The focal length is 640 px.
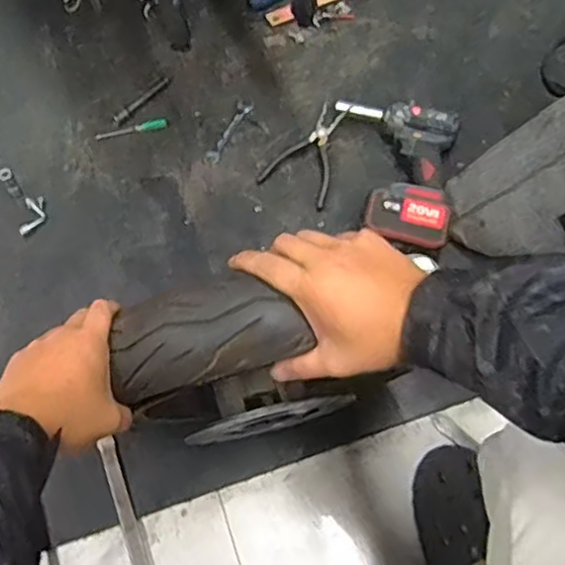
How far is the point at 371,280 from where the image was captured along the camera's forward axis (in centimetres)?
48.8

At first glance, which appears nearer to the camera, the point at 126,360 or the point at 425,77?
the point at 126,360

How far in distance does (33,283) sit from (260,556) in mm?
487

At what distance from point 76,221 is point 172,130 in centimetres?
22.6

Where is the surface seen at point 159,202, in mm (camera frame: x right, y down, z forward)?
(-194, -127, 985)

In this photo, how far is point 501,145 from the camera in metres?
0.931

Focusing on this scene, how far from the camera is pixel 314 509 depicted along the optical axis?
2.707 ft

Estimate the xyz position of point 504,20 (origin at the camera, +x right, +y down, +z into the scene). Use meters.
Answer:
(0.392, -0.469, 1.141)

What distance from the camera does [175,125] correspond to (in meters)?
1.048

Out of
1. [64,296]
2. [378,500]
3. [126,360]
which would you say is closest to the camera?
[126,360]

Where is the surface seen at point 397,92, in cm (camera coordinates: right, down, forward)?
(19.7, -33.1, 110.3)

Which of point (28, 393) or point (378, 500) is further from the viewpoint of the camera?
point (378, 500)

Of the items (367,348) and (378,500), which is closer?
(367,348)

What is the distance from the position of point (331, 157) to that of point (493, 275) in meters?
0.625

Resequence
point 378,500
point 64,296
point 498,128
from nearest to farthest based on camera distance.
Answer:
point 378,500 < point 64,296 < point 498,128

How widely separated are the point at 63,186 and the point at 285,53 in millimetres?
461

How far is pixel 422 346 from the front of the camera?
0.461 metres

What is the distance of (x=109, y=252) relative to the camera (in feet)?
3.127

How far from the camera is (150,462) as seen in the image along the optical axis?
0.822 metres

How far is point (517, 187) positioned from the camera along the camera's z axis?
2.852 feet

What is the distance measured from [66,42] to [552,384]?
1.043 m

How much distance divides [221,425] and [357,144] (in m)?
0.567

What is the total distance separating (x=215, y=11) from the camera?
45.22 inches
